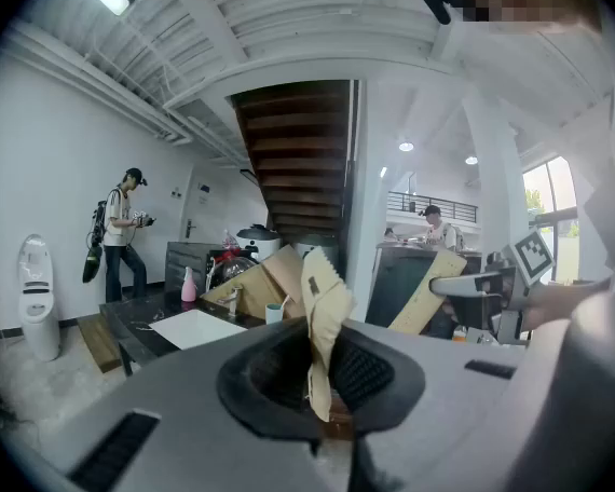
viewer distance to the spot at pixel (240,227)	403 cm
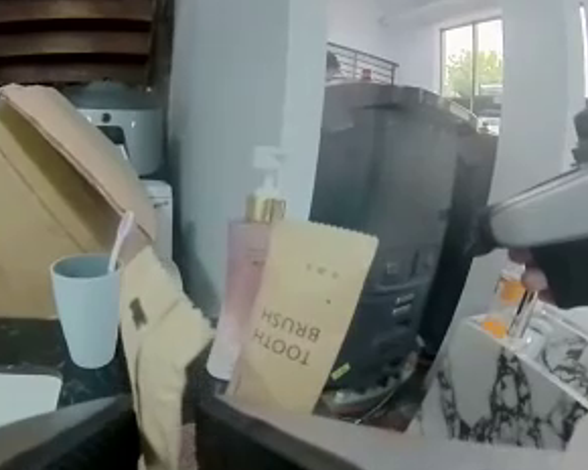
viewer distance to the spot at pixel (404,128)	87 cm
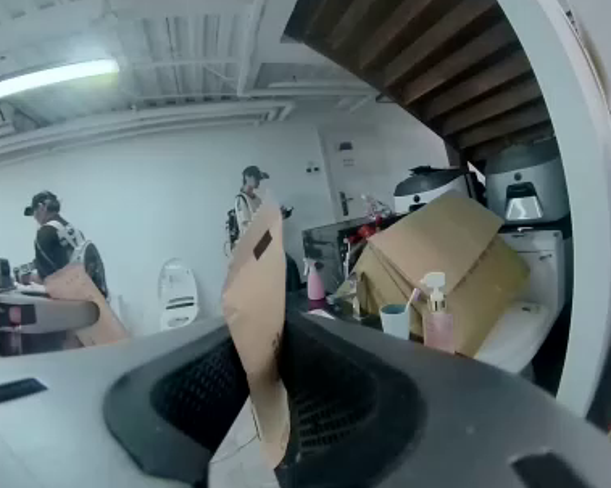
viewer distance to the spot at pixel (210,121)	241 cm
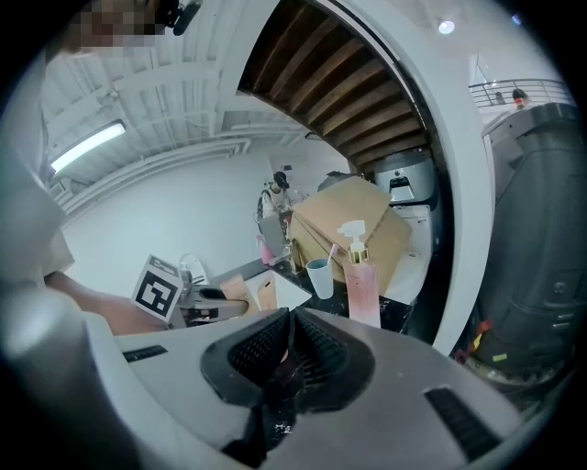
viewer distance to the spot at pixel (191,188)	201 cm
